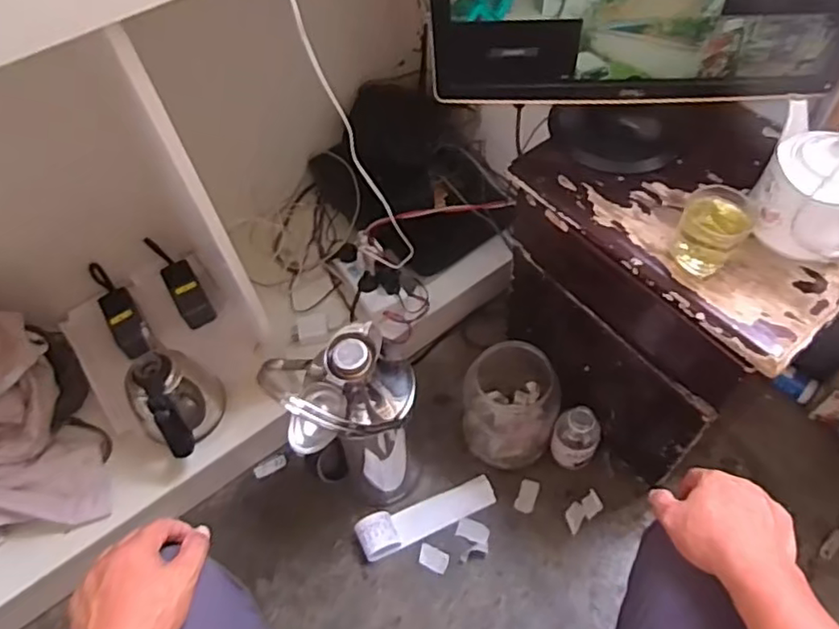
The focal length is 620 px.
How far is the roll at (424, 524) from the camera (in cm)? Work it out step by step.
Edge pixels: (358, 544), (491, 485)
Real size ≈ 24.0 cm
Size in the image = √((491 - 358)² + (544 - 485)²) = 145 px
Distance from the camera = focal length · real size / size in the image = 620 · 24.0 / 145 = 102.6 cm
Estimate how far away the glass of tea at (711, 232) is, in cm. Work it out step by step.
Edge pixels: (728, 187), (696, 279)
Real size ≈ 10.6 cm
Size in the image = √((728 - 696)² + (279 - 187)²) = 97 px
Distance from the camera = focal length · real size / size in the image = 620 · 10.6 / 97 = 67.8 cm
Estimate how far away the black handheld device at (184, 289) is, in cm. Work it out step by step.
Edge pixels: (149, 238), (195, 329)
Real size ≈ 19.3 cm
Size in the image = √((195 - 149)² + (329 - 238)²) = 102 px
Distance from the camera = focal length · real size / size in the image = 620 · 19.3 / 102 = 117.3 cm
